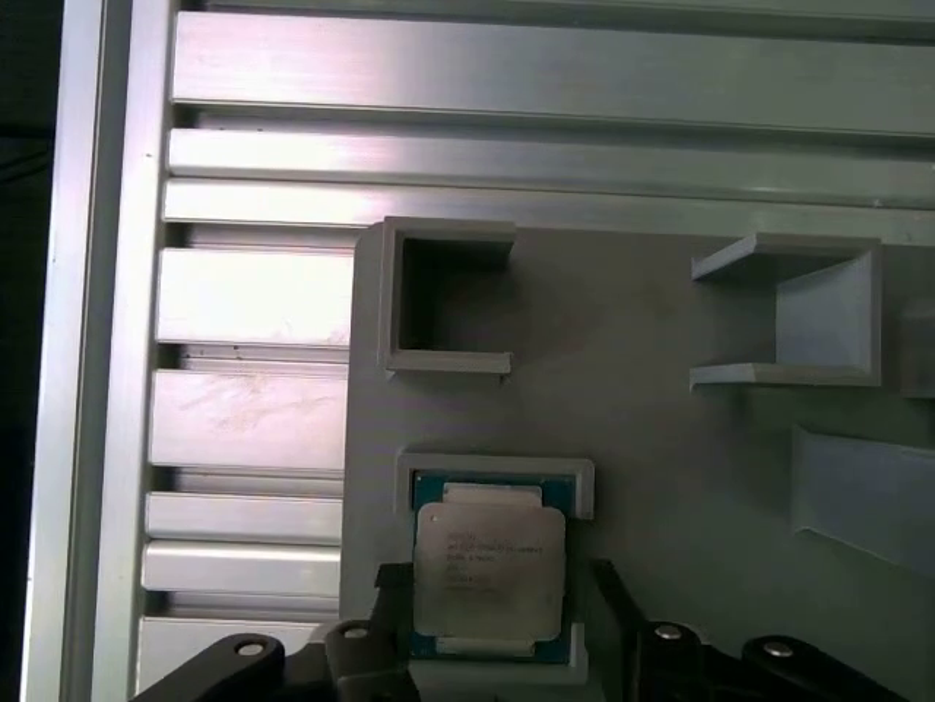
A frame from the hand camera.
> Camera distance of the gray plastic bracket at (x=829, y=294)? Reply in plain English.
The range from the camera to the gray plastic bracket at (x=829, y=294) is 6.2 inches.
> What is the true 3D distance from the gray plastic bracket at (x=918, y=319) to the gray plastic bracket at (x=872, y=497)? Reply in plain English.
A string stretched from the gray plastic bracket at (x=918, y=319) to the gray plastic bracket at (x=872, y=497) would measure 2.7 inches.
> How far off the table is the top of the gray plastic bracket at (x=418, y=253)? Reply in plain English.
The top of the gray plastic bracket at (x=418, y=253) is 1.9 inches above the table.
